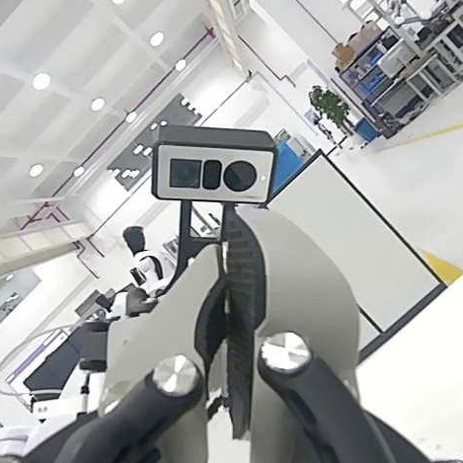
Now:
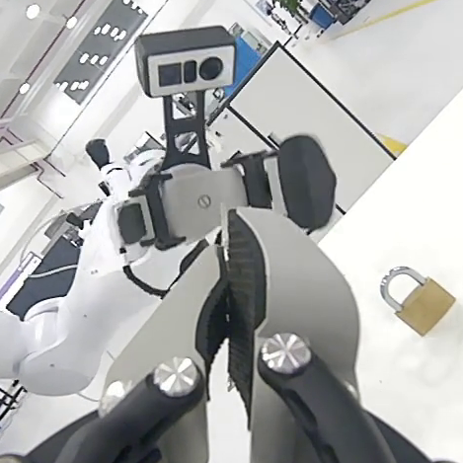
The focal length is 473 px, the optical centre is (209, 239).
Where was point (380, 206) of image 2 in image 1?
[428, 340]
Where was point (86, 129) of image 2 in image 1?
[129, 215]
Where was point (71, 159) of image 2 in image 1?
[112, 241]
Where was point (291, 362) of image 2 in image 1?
moved
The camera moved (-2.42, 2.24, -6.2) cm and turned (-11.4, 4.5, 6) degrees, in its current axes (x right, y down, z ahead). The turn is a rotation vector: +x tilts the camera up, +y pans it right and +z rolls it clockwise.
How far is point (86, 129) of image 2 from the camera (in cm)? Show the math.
Same point in image 1: (129, 215)
Lens distortion: small
Corrected for the turn = (129, 215) rotated by (11.4, -4.5, -6) degrees = (80, 128)
Parallax in x = 80 - 86 = -6 px, too small to triangulate
Depth by eye ≈ 576.1 cm
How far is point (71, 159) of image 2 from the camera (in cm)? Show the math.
Same point in image 1: (112, 241)
Lens distortion: small
Corrected for the turn = (112, 241) rotated by (11.4, -4.5, -6) degrees = (66, 158)
Parallax in x = 66 - 71 = -5 px, too small to triangulate
Depth by eye ≈ 578.6 cm
